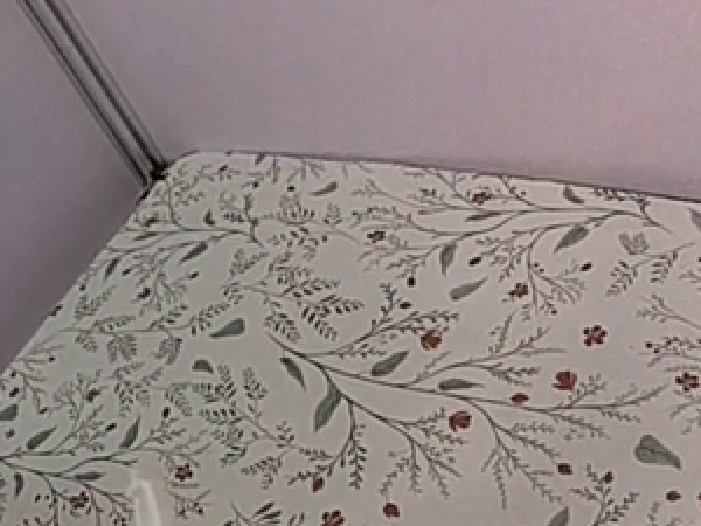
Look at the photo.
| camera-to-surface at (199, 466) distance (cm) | 55.5 |
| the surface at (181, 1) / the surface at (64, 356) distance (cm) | 34.5 |
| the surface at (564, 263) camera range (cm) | 57.5 |
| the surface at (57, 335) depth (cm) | 71.7 |
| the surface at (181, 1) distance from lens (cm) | 69.3 |
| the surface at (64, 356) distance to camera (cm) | 69.3 |
